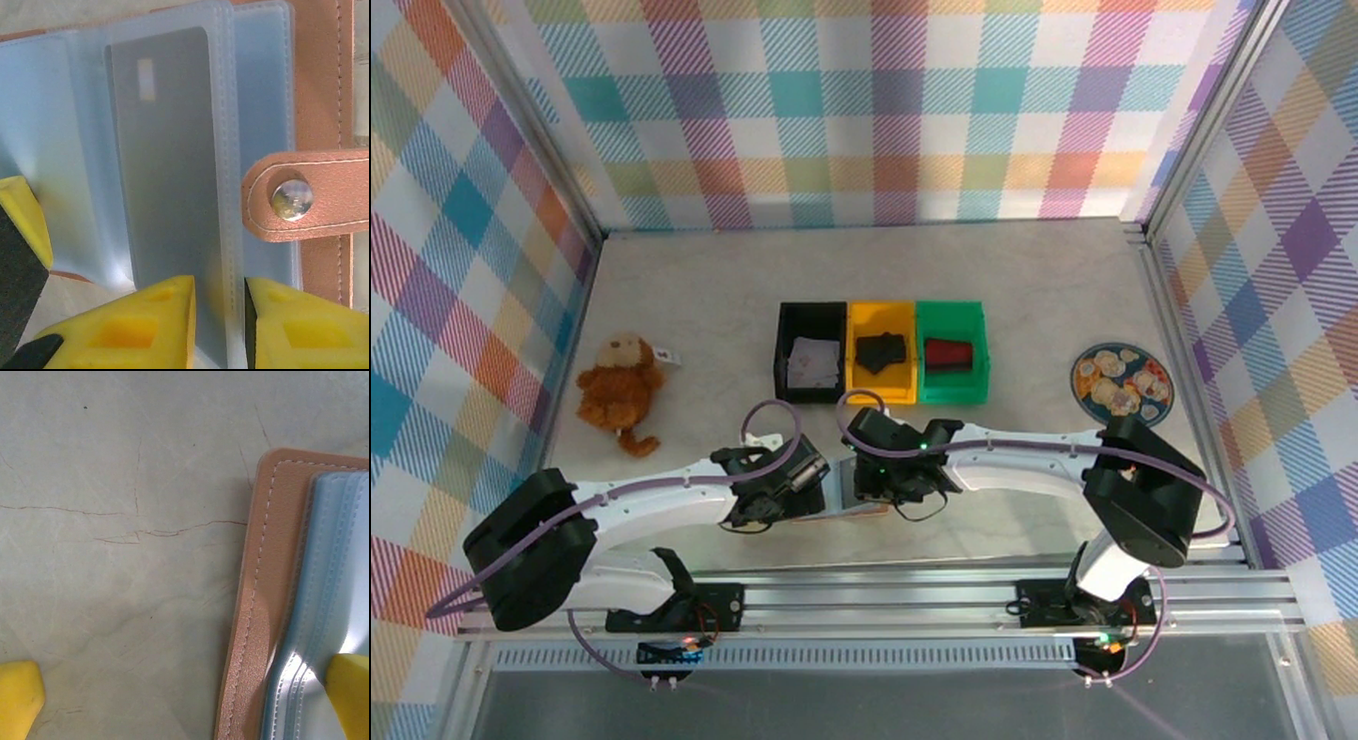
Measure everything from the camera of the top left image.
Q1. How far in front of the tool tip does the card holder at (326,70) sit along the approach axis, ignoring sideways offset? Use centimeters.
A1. Close to 3.2 centimeters.

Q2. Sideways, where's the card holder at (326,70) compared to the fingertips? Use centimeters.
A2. Close to 2.9 centimeters right.

